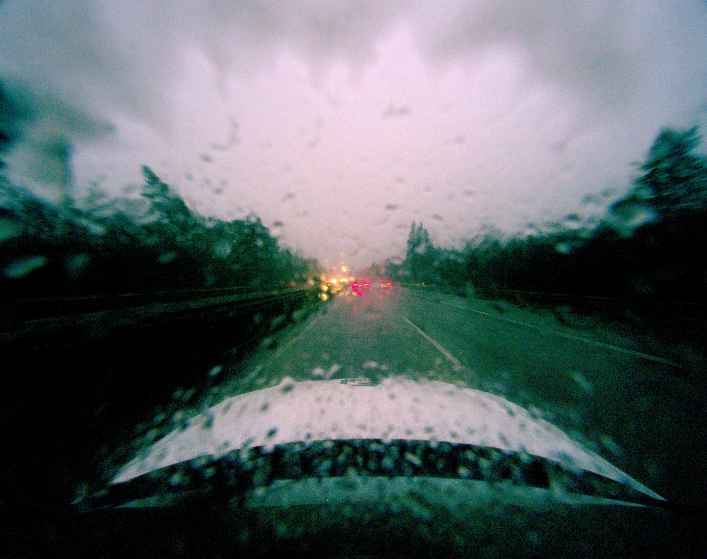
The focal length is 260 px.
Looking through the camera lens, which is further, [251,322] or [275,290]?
[275,290]

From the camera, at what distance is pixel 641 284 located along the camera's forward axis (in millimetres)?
20012

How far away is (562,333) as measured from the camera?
7.37 metres

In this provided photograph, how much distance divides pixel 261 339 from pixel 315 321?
3.27 metres

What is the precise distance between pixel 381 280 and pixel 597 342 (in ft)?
116

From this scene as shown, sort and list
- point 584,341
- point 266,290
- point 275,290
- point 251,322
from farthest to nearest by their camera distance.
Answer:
point 275,290 > point 266,290 > point 251,322 > point 584,341

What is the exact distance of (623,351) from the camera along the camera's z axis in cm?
560

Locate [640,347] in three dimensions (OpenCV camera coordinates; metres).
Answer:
(6.08, 1.47, 5.70)

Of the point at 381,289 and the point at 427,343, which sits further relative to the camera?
the point at 381,289

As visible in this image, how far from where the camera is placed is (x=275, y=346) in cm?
607

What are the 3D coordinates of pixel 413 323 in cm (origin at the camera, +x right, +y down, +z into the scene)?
(188, 153, 907)

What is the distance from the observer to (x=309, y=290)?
20.8 metres

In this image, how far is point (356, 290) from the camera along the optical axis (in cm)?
2714

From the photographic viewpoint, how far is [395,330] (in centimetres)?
773

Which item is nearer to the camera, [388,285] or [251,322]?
[251,322]

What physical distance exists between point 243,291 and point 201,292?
216 cm

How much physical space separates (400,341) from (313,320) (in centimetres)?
448

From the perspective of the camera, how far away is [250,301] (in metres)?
9.87

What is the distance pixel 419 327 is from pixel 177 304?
643 cm

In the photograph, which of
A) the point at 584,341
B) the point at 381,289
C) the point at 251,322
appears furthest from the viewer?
the point at 381,289

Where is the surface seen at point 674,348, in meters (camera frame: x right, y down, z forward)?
(6.58, 1.46, 5.50)

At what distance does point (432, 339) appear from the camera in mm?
6676

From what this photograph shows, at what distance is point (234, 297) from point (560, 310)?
46.6 ft
